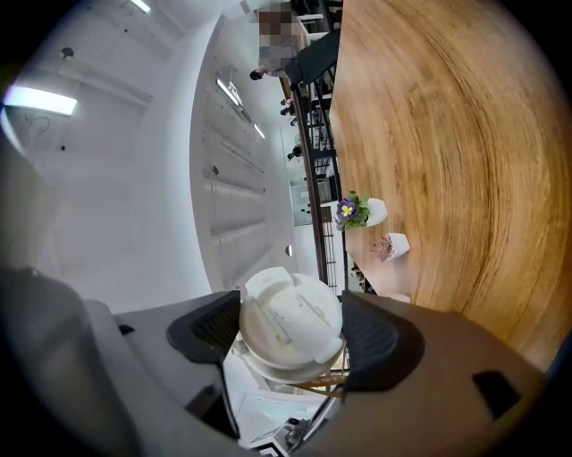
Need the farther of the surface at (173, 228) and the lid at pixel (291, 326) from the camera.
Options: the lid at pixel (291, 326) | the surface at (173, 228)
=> the surface at (173, 228)
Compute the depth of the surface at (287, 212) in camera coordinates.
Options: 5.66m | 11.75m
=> 5.66m
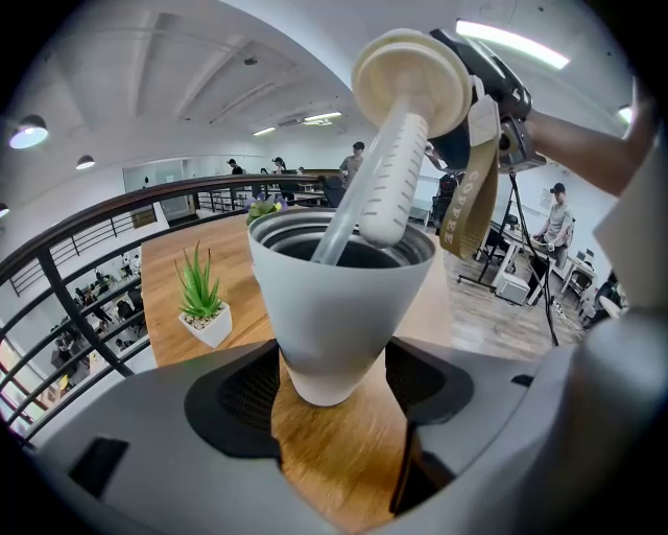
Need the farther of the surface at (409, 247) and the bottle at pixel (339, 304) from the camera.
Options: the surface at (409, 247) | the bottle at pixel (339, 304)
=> the surface at (409, 247)
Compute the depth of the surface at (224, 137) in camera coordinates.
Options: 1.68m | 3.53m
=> 3.53m
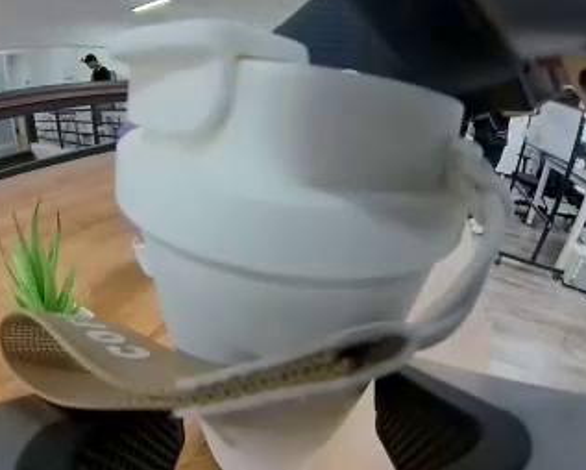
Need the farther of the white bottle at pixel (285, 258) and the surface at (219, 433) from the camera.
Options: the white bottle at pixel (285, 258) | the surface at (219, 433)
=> the surface at (219, 433)
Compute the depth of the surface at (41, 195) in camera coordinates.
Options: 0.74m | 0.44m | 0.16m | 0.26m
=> 0.44m
